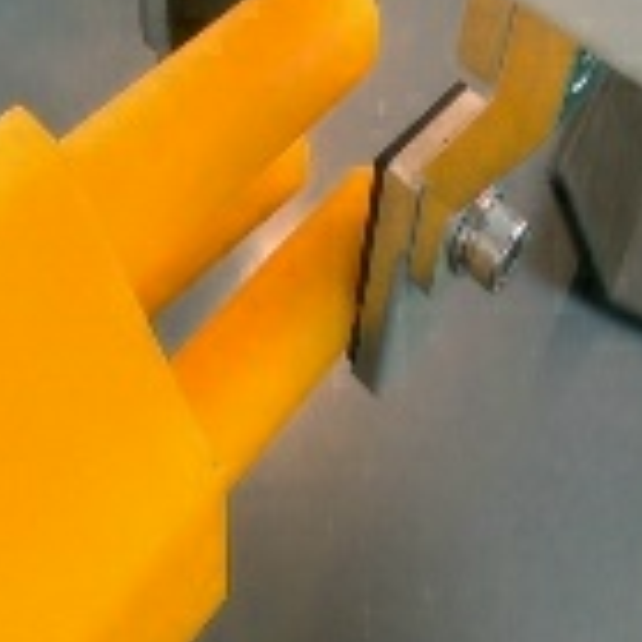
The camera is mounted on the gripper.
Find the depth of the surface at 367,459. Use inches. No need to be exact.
About 9 in from the camera.
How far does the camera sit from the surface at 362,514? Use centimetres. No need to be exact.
Close to 22 cm.
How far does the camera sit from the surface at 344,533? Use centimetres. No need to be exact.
About 21 cm from the camera.
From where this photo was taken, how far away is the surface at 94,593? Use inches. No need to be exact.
About 3 in from the camera.
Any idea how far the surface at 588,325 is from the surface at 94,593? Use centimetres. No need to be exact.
Estimated: 21 cm.
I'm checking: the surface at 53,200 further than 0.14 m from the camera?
no
